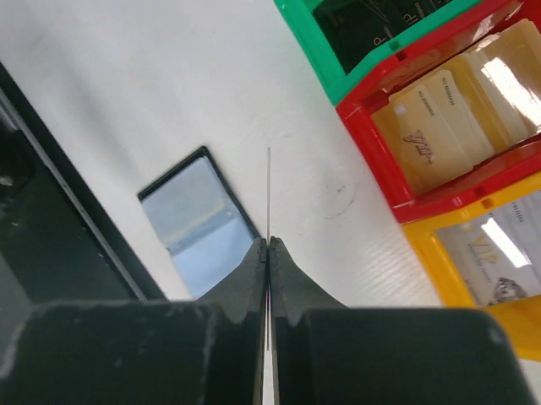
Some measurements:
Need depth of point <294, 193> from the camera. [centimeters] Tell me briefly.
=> I'd estimate 34.2 centimetres.
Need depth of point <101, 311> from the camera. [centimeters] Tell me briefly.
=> I'd estimate 3.4 centimetres.
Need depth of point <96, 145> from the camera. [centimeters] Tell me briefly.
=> I'd estimate 39.9 centimetres.
